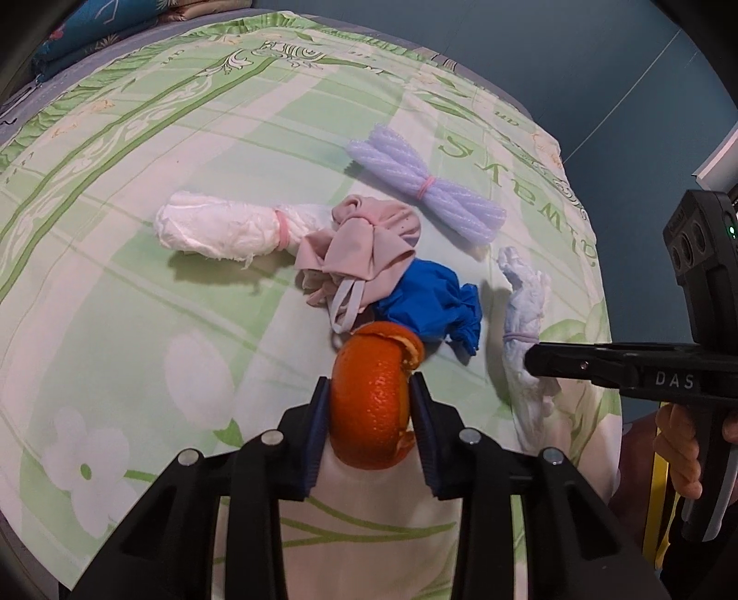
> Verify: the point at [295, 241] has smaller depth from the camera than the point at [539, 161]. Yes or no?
Yes.
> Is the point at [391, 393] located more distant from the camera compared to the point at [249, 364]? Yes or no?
No.
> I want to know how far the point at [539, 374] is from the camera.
14.7 centimeters.
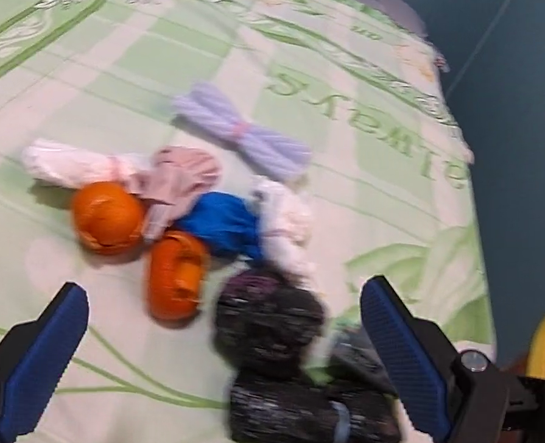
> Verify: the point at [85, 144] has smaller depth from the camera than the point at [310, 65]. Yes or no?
Yes.
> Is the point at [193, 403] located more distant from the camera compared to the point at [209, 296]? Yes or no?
No.
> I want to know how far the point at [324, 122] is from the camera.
46.5 centimeters.
